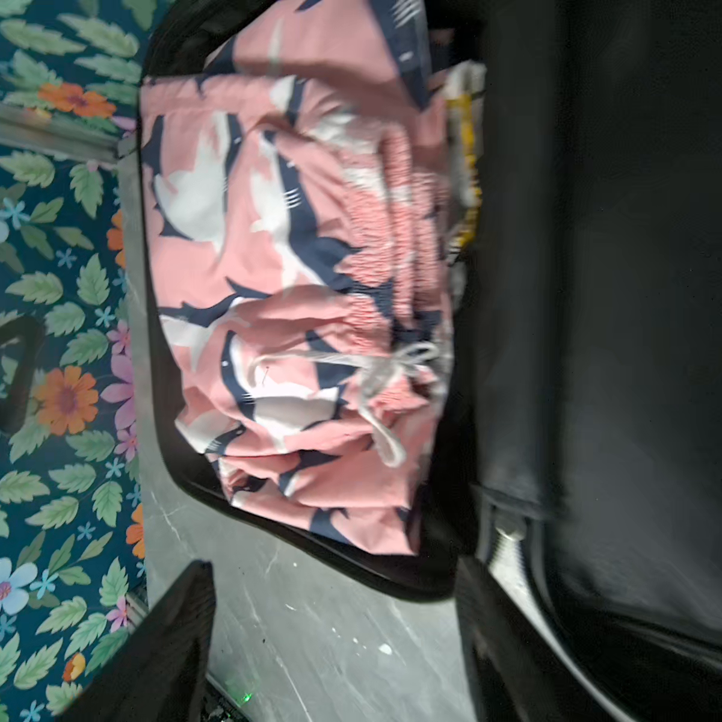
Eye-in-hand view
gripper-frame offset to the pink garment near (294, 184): Left 1.7 centimeters / up 6.2 centimeters / forward 19.1 centimeters.
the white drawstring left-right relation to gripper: Right.
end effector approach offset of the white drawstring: 14.0 centimeters.
